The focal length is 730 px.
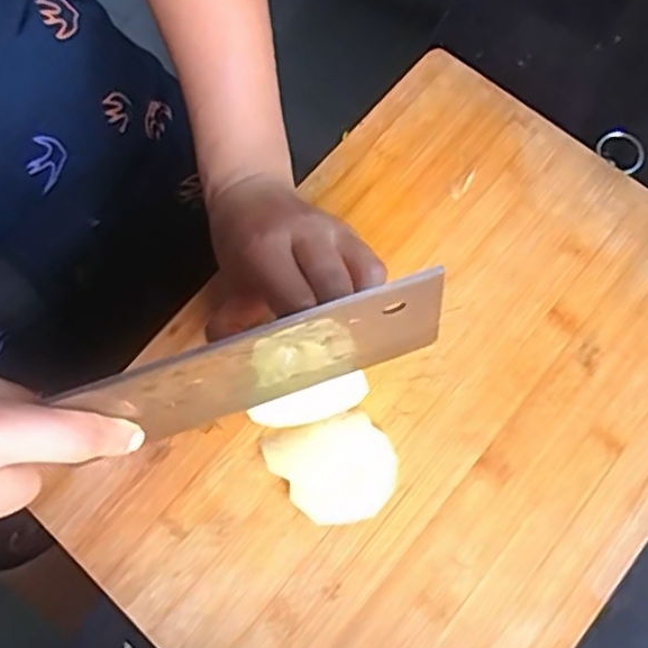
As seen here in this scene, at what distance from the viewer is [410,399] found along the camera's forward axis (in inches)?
16.03

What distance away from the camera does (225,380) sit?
0.308 m

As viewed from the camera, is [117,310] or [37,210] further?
[117,310]

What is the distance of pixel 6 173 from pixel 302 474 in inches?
9.17

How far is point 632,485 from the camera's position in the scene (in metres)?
0.386

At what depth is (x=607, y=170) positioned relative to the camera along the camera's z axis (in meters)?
0.437

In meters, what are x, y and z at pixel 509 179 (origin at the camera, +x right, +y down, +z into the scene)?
(0.112, -0.088, 0.434)

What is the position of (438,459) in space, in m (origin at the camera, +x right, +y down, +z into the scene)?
(0.062, 0.073, 0.398)

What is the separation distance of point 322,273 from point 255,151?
10.5 cm

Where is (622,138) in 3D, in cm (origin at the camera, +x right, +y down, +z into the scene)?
(18.7, -11.7, 45.0)

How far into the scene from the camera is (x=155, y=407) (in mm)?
309

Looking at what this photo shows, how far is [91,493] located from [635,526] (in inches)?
11.38

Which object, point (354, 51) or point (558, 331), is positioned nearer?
point (558, 331)

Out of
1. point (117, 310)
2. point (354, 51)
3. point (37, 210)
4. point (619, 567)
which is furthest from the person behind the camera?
point (354, 51)

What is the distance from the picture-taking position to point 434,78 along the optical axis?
45.5 centimetres

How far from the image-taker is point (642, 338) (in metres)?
0.409

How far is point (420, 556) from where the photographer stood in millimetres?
385

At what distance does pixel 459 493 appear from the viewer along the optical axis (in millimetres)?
393

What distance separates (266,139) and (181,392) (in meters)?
0.168

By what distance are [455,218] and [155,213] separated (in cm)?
23.6

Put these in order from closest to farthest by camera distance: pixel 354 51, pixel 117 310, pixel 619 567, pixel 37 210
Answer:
pixel 619 567 → pixel 37 210 → pixel 117 310 → pixel 354 51

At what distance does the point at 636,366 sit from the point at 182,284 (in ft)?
1.043

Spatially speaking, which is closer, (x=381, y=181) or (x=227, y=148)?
(x=227, y=148)
